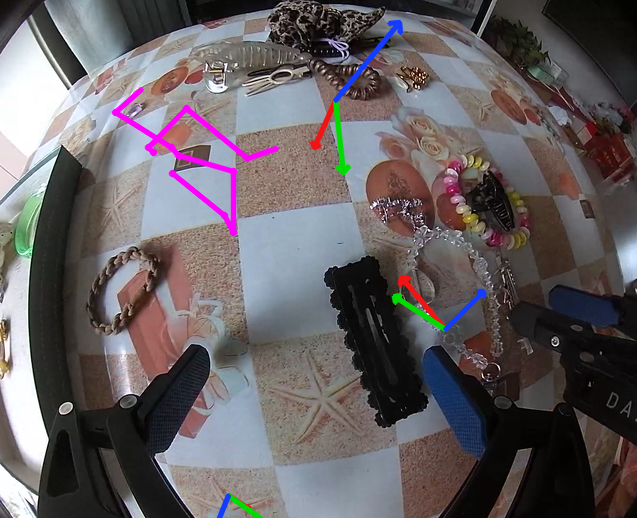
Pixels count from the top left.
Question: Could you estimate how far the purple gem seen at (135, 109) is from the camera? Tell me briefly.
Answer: Maybe 16.9 centimetres.

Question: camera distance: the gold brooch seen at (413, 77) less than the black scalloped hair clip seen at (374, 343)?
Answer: No.

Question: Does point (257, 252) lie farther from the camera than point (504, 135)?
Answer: No.

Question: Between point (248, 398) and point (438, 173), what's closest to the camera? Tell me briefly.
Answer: Point (248, 398) is in front.

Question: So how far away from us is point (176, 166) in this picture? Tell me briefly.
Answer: Close to 14.5 centimetres.

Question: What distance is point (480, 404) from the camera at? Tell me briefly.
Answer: The camera is 6.2 centimetres from point (480, 404).

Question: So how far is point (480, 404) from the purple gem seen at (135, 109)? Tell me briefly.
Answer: That's roughly 31.6 centimetres.

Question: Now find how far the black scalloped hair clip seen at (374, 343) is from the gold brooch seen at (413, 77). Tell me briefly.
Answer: It's about 22.1 centimetres.

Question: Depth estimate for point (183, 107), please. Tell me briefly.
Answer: Its depth is about 16.4 centimetres.

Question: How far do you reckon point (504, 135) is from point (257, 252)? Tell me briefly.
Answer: Around 23.0 centimetres.

